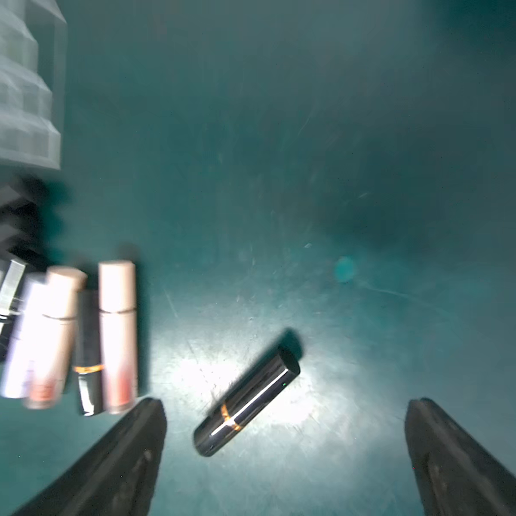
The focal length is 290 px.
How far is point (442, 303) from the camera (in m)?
0.173
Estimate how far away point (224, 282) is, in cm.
19.5
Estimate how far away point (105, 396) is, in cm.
19.6
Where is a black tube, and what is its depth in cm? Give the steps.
Location: (263, 384)
Opposite edges: (196, 448), (293, 355)
Apparent size = √((293 - 196)² + (448 - 355)²) = 134 px
Actual size ≈ 8.6 cm
Distance from the camera = focal length · actual size / apparent size = 290 · 8.6 / 134 = 18.6 cm
